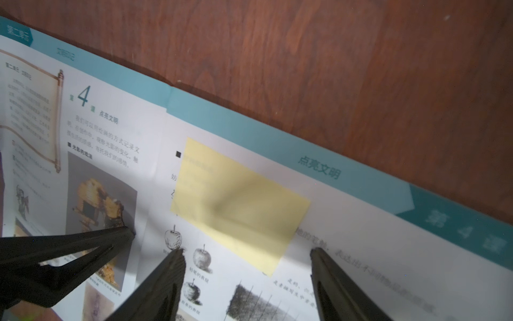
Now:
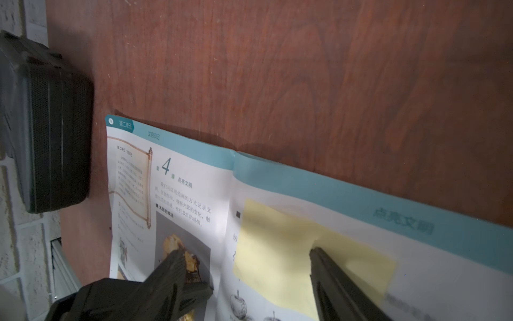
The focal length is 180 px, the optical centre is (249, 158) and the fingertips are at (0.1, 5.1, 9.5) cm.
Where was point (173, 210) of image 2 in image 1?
[91, 150]
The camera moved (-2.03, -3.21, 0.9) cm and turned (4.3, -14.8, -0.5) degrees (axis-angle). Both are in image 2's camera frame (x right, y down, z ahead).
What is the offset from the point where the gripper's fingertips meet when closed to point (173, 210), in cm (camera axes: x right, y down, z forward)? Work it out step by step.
In image 1: (91, 150)
Lens distortion: small, but non-square pixels can throw off triangulation
Depth: about 16.4 cm
Right of the camera: about -7.0 cm
Down from the camera: about 4.4 cm
Offset = (right, down, depth) - fingertips = (-7.0, 4.4, 16.4) - (0.1, 5.1, 9.5) = (-7.1, -0.7, 6.9) cm
Is that point where the fingertips would close? no
